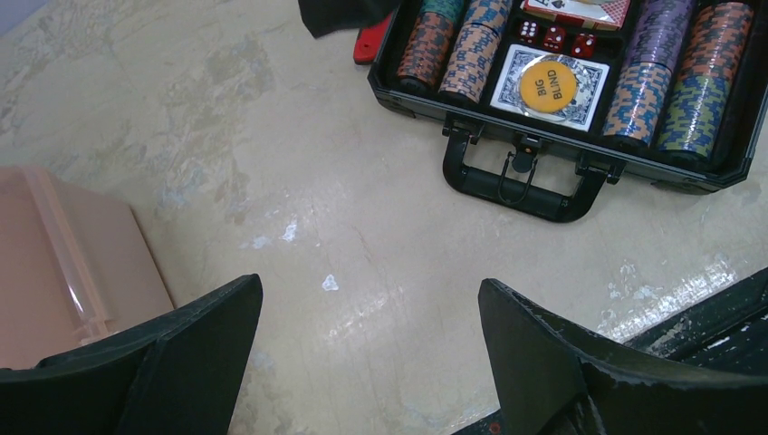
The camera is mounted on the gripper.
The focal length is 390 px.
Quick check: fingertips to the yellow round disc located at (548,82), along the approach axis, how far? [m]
0.249 meters from the fingertips.
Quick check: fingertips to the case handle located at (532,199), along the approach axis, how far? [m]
0.171 meters from the fingertips.
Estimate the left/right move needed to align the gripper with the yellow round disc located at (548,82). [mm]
Maybe 152 millimeters to the right.
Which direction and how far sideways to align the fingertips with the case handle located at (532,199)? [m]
Roughly 0.138 meters to the right for the case handle located at (532,199).
